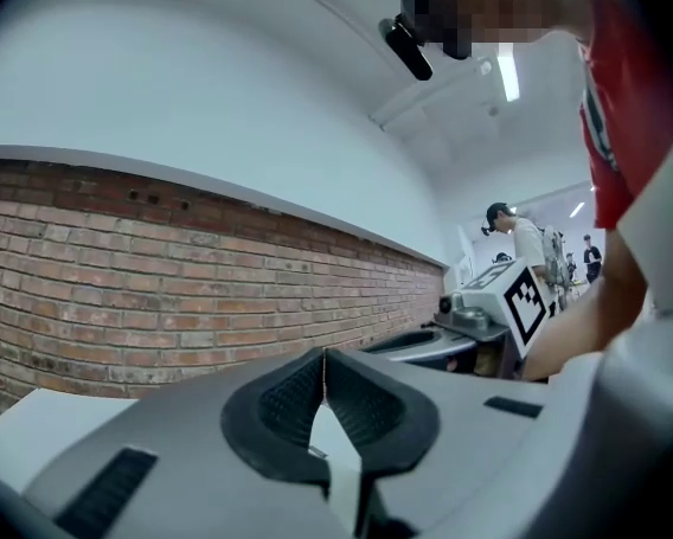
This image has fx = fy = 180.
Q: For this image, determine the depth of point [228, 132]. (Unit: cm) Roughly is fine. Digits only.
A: 52
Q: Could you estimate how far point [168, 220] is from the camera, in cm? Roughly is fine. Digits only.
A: 47
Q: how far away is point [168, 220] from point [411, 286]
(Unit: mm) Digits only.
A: 1847
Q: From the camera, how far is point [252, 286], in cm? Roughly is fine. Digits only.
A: 67
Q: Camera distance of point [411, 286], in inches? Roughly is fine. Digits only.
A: 67
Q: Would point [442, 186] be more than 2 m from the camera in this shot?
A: Yes
